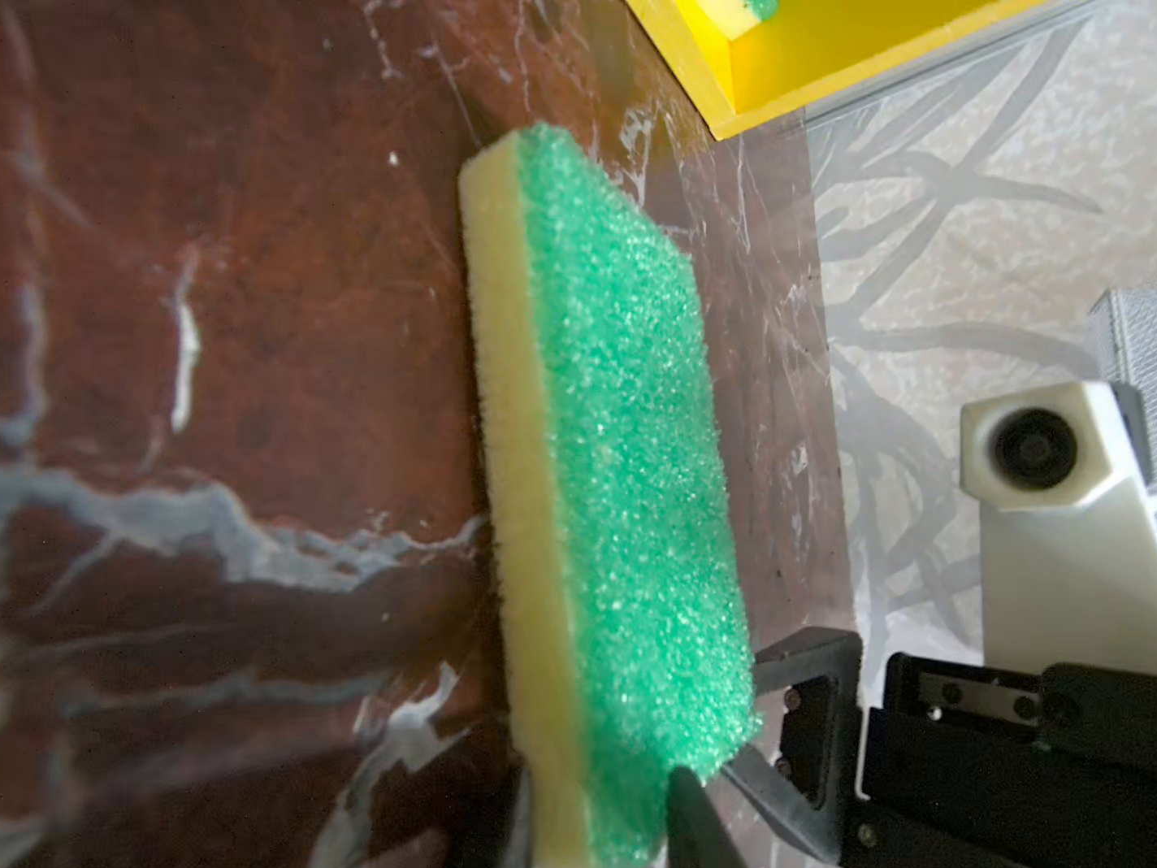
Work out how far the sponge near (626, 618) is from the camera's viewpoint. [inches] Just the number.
3.7
